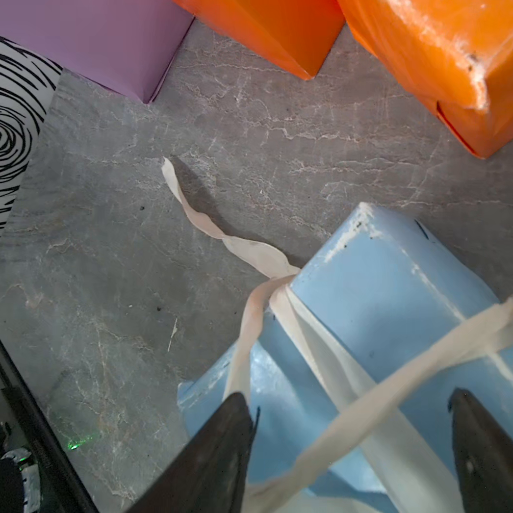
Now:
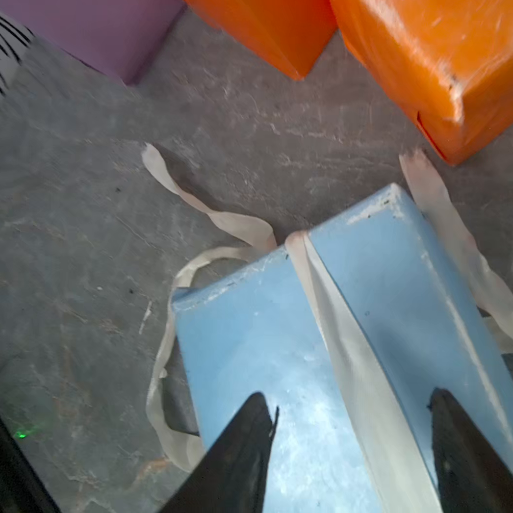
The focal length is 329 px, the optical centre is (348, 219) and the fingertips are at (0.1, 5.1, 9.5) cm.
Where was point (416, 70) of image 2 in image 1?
[429, 53]
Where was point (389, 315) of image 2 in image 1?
[397, 351]
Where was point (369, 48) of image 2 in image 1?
[377, 35]
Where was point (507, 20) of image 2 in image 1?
out of view
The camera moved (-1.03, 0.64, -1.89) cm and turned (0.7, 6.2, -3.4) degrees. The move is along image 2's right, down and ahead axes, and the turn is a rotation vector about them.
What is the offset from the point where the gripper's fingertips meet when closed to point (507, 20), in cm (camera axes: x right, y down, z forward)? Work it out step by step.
Same point in image 1: out of view, so can't triangulate
Depth by eye ~ 13.4 cm
Right of the camera ~ 6.5 cm
Down from the camera ~ -7.6 cm
Offset = (right, down, depth) - fingertips = (6.5, -7.6, 13.4) - (0.1, 5.1, 9.5) = (6.4, -12.7, 3.9) cm
Between the fingers? no
